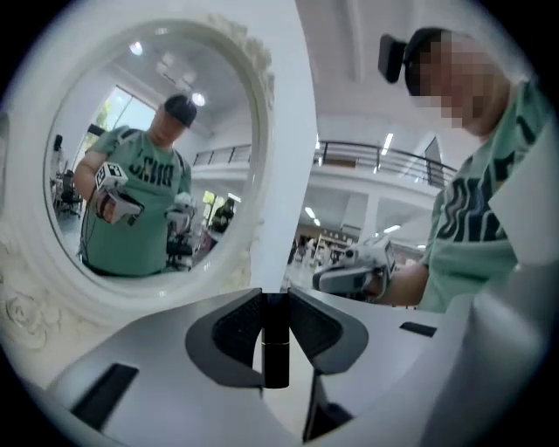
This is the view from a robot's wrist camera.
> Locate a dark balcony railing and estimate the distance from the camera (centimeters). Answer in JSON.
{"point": [385, 156], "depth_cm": 273.5}
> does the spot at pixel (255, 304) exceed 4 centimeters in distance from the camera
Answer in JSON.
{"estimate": true}
